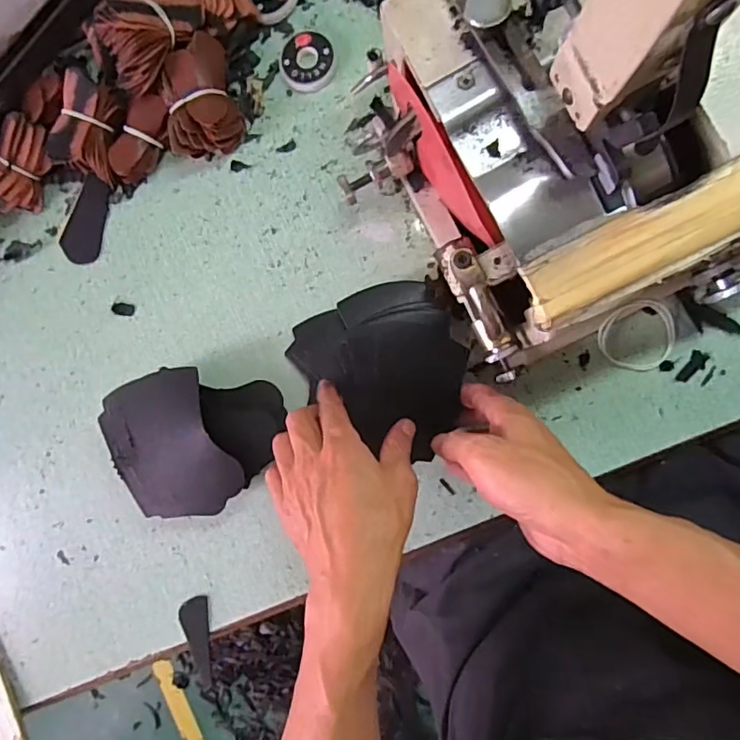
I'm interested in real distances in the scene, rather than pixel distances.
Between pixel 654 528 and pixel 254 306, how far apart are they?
1.099ft

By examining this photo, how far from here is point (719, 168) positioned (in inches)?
11.29

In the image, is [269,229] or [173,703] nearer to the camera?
[269,229]

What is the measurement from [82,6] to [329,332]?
1.094ft

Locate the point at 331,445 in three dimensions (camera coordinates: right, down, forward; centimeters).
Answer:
(-2.6, 4.9, 35.5)

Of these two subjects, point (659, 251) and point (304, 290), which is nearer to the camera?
point (659, 251)

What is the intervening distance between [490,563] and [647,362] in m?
0.205

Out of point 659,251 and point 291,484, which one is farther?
point 291,484

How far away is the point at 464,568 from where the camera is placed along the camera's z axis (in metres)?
0.458

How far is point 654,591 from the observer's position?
0.948 feet

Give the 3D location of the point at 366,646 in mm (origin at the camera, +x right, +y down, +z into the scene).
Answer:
(-3, 155, 305)

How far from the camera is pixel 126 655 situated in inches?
18.57

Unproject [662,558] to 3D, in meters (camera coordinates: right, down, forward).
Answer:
(0.150, 0.096, 0.281)

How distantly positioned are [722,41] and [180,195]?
400mm

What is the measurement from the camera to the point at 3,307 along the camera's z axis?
48.5 centimetres

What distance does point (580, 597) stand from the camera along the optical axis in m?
0.380

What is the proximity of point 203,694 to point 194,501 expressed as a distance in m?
1.039

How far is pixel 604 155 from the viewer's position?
276mm

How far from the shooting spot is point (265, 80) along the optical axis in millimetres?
455

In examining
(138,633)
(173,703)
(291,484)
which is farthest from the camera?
(173,703)

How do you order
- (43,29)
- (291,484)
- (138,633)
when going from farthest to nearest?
(138,633) > (43,29) > (291,484)

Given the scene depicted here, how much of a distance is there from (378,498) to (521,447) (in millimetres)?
93

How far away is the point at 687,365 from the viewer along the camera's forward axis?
0.422 metres
